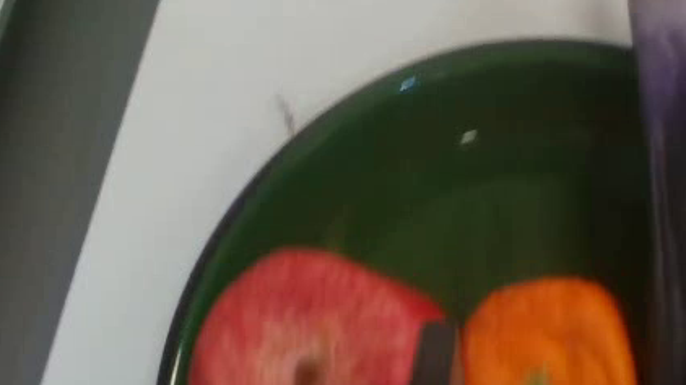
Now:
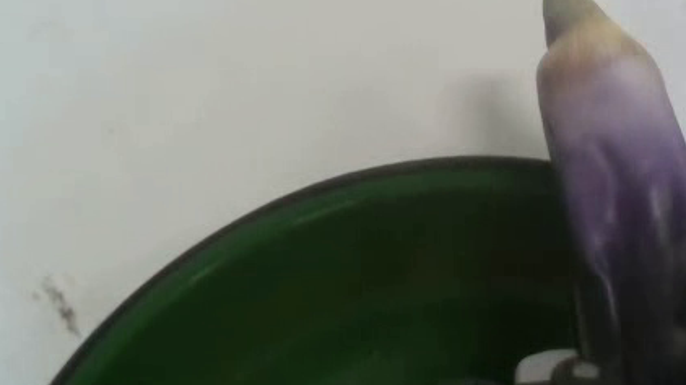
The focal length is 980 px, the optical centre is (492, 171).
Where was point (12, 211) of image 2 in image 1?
[260, 42]
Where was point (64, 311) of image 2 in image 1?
[287, 116]
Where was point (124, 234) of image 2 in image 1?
[334, 68]
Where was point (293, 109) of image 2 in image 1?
out of view
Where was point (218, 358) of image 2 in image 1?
[387, 160]
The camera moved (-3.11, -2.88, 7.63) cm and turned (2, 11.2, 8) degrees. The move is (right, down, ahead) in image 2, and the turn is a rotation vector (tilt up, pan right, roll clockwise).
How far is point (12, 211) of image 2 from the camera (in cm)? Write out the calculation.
Match in image 1: (260, 42)
Lens distortion: small
Corrected for the turn = (260, 42) rotated by (-2, -11.2, -8) degrees = (32, 118)
Disparity in y = 118 - 211 = -93 px
Pixels from centre = 118 - 171 = -53 px
Depth = (focal length * move down - pixels from centre * move ahead) / disparity = (980 * (-2.88) - (-53) * 7.63) / (-93) = (-2822.4 - (-404.39)) / (-93) = -2418.01 / (-93) = 26.0 cm
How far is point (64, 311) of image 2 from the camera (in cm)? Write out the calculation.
Match in image 1: (287, 116)
Lens distortion: small
Corrected for the turn = (287, 116) rotated by (-2, -11.2, -8) degrees = (73, 193)
Disparity in y = 193 - 311 = -118 px
Pixels from centre = 193 - 171 = 22 px
Depth = (focal length * move down - pixels from centre * move ahead) / disparity = (980 * (-2.88) - 22 * 7.63) / (-118) = (-2822.4 - 167.86) / (-118) = -2990.26 / (-118) = 25.3 cm
